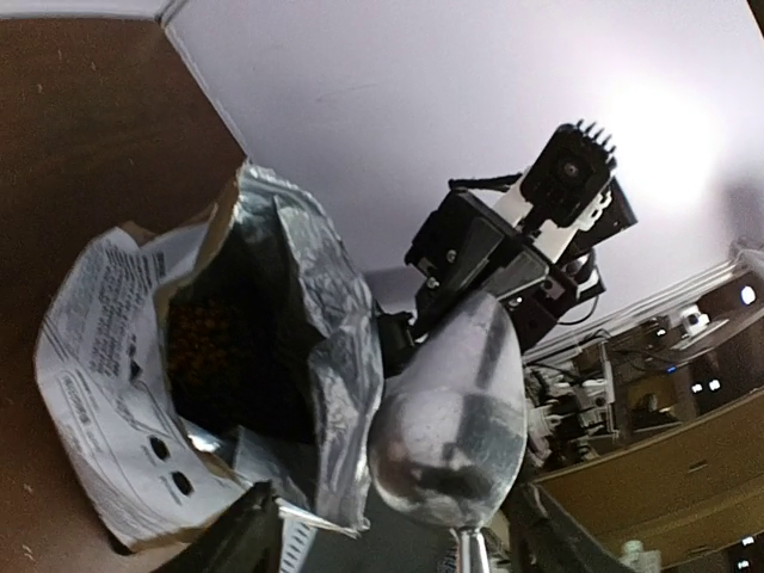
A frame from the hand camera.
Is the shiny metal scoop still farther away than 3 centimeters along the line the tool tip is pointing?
no
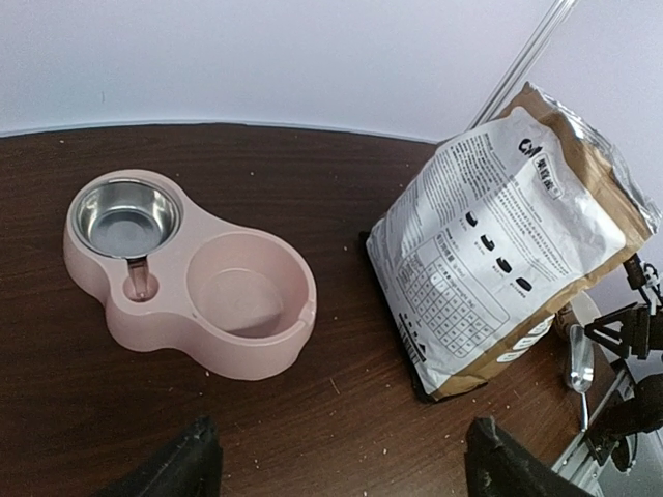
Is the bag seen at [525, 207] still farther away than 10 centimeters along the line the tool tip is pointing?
yes
